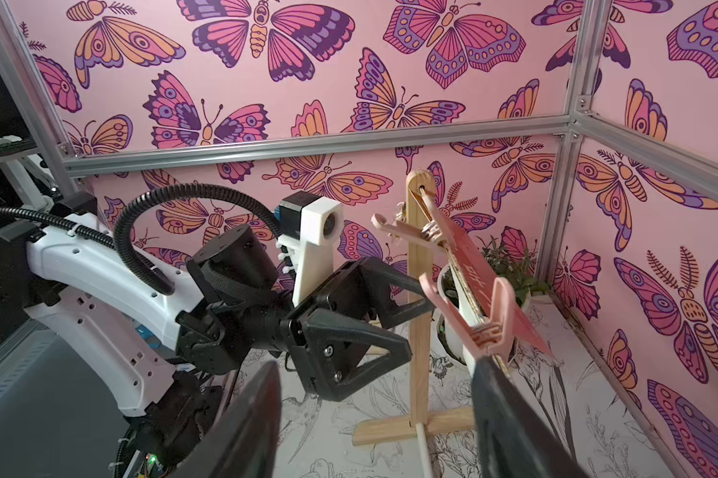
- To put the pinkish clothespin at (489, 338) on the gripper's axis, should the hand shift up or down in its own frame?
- In the end effector's frame, the vertical direction toward the pinkish clothespin at (489, 338) is down.
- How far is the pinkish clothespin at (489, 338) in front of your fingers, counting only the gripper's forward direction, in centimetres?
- Only counting the approach direction, the pinkish clothespin at (489, 338) is forward of the fingertip plane by 6 cm.
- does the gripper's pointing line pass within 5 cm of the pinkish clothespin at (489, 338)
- no
